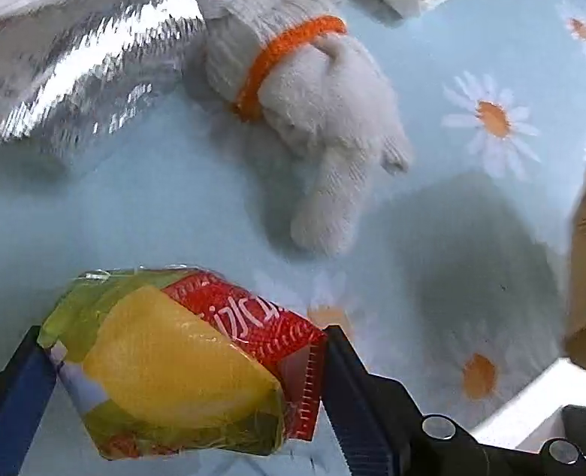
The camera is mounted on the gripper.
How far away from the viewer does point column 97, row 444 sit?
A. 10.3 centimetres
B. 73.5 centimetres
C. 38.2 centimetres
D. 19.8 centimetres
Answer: A. 10.3 centimetres
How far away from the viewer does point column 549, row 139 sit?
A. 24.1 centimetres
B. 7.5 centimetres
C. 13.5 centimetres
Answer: A. 24.1 centimetres
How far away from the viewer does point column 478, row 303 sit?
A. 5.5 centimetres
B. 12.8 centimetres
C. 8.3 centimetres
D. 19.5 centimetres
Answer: D. 19.5 centimetres
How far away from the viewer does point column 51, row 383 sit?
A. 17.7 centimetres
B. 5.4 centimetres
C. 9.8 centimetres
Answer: C. 9.8 centimetres
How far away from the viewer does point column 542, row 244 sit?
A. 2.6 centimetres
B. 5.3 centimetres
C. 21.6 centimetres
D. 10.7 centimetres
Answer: C. 21.6 centimetres
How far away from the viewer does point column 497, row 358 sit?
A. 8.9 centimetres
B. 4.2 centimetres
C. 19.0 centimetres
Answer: C. 19.0 centimetres
